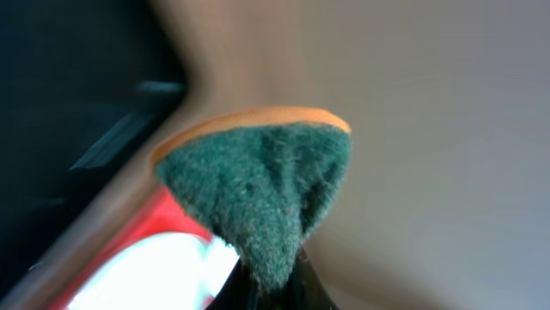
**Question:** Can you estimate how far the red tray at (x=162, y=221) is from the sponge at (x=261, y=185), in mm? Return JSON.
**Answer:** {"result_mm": 271}

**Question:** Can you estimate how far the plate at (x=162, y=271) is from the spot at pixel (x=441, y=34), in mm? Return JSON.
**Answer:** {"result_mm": 445}

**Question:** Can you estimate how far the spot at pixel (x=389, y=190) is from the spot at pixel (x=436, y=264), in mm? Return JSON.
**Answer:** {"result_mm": 273}

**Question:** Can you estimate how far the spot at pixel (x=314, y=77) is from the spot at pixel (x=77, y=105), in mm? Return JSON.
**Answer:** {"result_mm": 378}

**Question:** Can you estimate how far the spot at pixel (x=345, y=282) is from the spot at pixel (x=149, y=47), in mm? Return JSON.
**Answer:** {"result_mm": 1088}

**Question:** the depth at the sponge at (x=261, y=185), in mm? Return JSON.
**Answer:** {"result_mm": 70}

